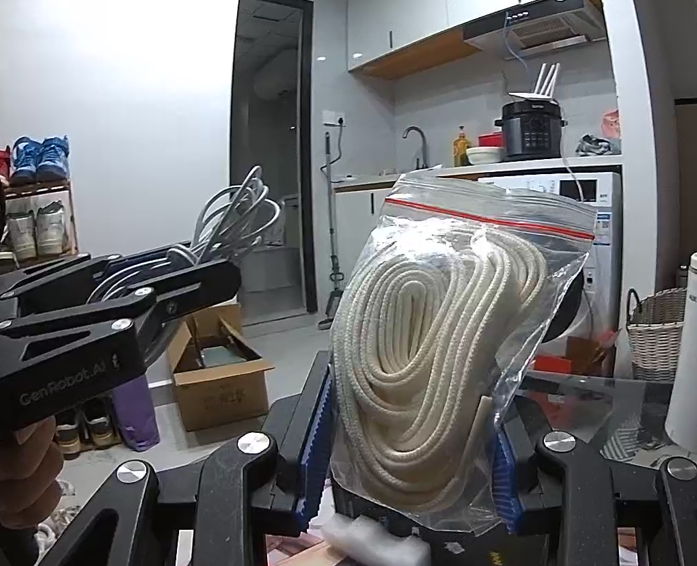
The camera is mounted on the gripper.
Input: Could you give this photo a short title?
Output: Gripper Holding a Bagged Item
Input: Next, the distance between the point at column 604, row 397 and the spot at pixel column 394, row 40.
Output: 7.7 feet
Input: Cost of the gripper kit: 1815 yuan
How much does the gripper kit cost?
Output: 1815 yuan
Input: Compute the depth of the point at column 604, row 397 in camera coordinates.
Output: 1.7 feet
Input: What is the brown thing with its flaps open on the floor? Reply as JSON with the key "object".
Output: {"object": "cardboard box"}
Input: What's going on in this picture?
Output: A black gripper holds a clear zip bag of coiled cream-coloured cord in a home with a kitchen area behind, while another gripper on the left holds a bundle of grey cable.
